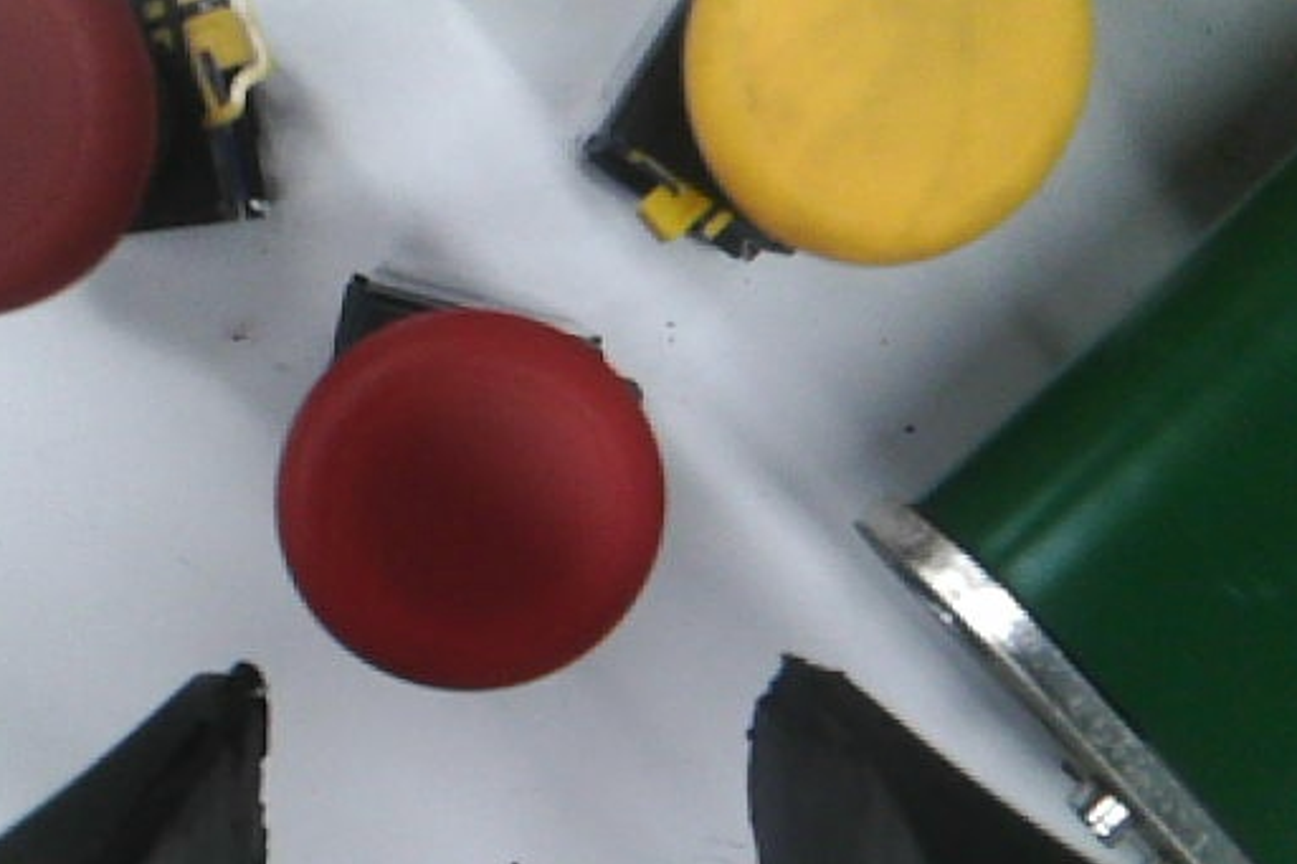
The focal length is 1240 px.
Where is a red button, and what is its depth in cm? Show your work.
Position in the image: (469, 495)
Opposite edges: (287, 440), (654, 558)
Apparent size = √((654 − 287)² + (558 − 440)²) = 386 px
Actual size ≈ 3.8 cm
Depth = focal length × actual size / apparent size = 1240 × 3.8 / 386 = 12.2 cm
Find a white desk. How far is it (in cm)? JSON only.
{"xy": [11, 576], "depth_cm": 19.4}
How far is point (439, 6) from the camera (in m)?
0.181
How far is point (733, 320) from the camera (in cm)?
19.4
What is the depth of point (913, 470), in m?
0.201
